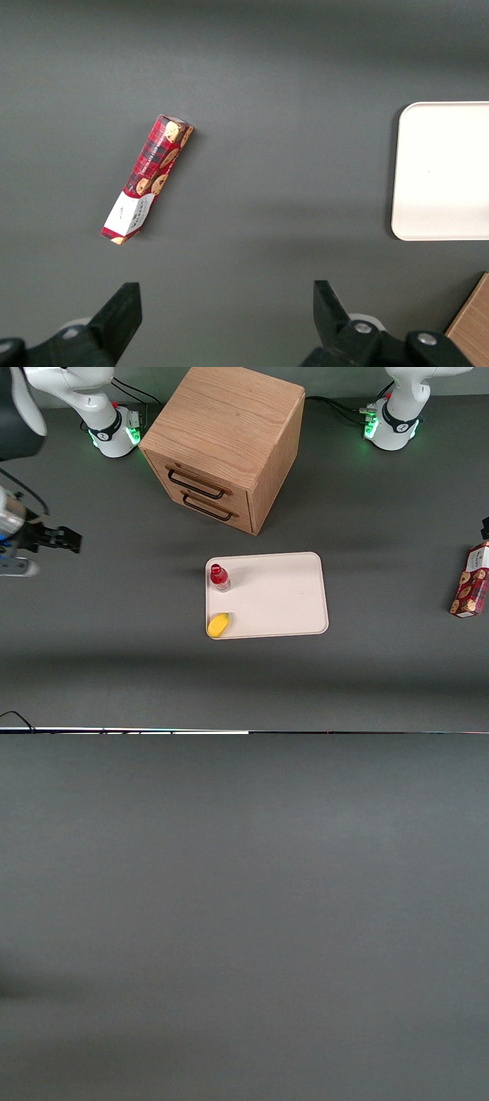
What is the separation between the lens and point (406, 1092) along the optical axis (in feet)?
1.863

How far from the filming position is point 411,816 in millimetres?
531

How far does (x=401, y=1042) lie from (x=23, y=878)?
1.477ft

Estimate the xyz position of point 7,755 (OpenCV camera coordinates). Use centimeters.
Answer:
(-23.8, -16.2, 49.7)

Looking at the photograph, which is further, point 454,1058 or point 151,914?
point 454,1058

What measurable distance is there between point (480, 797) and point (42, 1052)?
546 millimetres

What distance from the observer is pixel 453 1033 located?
0.563 m

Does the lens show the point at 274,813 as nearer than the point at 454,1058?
Yes

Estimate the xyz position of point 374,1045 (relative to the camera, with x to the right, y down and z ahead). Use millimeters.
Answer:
(148, 145, 558)

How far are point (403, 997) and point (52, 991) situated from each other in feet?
1.269

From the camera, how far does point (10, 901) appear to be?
51.4cm

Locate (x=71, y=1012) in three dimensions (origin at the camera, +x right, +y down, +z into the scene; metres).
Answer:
(-0.189, 0.104, 0.531)

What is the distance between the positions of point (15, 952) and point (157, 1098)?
0.225 metres

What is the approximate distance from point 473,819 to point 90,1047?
482 millimetres

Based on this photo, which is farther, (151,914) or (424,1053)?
(424,1053)

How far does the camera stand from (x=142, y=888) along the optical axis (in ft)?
1.710

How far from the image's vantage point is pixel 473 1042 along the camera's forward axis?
56.6cm

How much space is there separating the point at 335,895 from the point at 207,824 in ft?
0.505

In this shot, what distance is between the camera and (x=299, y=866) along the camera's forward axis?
1.736ft

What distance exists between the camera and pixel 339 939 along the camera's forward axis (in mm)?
541

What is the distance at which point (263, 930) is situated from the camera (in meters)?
0.535
